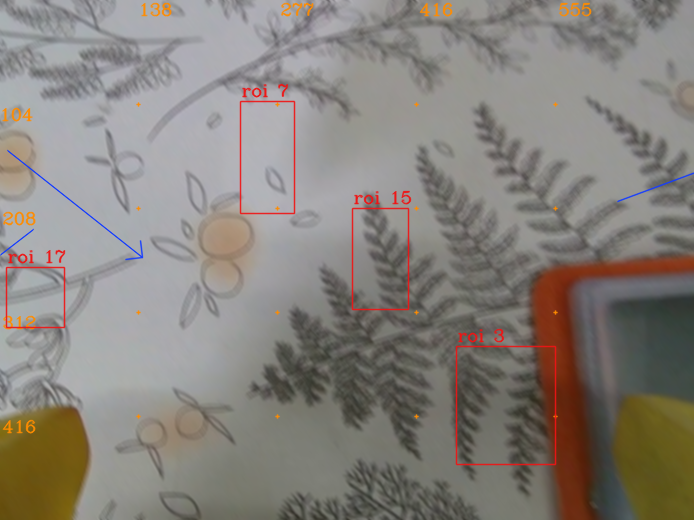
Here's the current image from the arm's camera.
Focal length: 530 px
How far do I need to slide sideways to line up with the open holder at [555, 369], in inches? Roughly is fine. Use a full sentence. Measured left/right from the fingertips, the open holder at [555, 369] sits 2 inches right.
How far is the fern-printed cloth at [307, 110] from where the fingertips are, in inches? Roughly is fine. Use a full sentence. The fern-printed cloth at [307, 110] sits 3 inches from the gripper's fingertips.
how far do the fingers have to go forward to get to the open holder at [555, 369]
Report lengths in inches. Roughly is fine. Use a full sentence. The approach-axis offset between the TCP and the open holder at [555, 369] is 1 inch.
